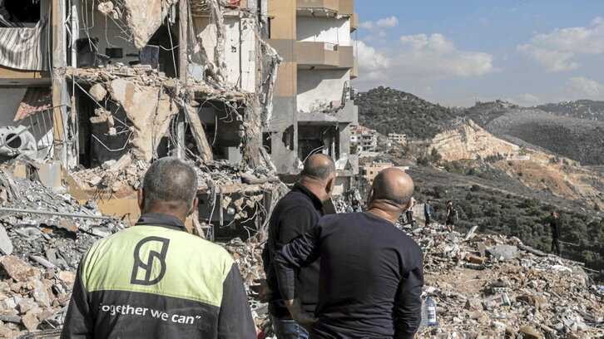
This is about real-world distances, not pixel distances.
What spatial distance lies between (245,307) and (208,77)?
18900 millimetres

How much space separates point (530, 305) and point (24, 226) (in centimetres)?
853

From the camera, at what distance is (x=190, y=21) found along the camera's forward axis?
64.4 feet

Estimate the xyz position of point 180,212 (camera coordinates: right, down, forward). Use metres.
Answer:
(-0.49, 0.17, 2.64)

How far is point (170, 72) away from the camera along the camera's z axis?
20703 mm

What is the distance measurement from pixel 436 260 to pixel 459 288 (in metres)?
3.29

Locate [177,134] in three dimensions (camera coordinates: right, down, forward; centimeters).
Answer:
(-349, -99, 1831)

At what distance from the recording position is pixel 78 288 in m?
2.50

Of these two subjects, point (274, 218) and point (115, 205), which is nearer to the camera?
point (274, 218)

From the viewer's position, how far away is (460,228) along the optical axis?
42844 mm

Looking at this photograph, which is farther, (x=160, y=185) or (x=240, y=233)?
(x=240, y=233)

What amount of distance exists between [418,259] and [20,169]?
11847 millimetres

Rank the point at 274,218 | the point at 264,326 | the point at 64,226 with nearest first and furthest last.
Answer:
the point at 274,218 < the point at 264,326 < the point at 64,226

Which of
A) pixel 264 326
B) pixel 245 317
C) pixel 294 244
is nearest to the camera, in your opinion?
pixel 245 317

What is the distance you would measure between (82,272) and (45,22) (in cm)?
1622

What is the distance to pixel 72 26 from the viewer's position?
17047mm

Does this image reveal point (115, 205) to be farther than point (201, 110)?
No

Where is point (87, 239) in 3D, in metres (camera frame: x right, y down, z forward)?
(-3.83, 1.26, 11.66)

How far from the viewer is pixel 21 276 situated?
8578 millimetres

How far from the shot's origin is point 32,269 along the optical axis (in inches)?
350

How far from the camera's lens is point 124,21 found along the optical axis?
700 inches

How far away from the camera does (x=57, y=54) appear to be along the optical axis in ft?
54.2

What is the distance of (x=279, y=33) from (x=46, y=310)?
877 inches
